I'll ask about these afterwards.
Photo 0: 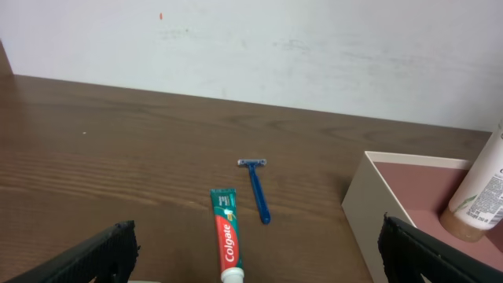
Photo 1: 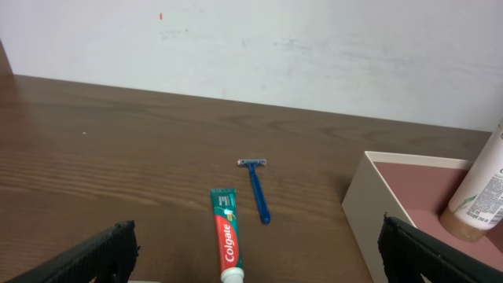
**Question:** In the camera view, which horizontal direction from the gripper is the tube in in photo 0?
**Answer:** right

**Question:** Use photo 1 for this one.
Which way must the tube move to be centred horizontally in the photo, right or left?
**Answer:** left

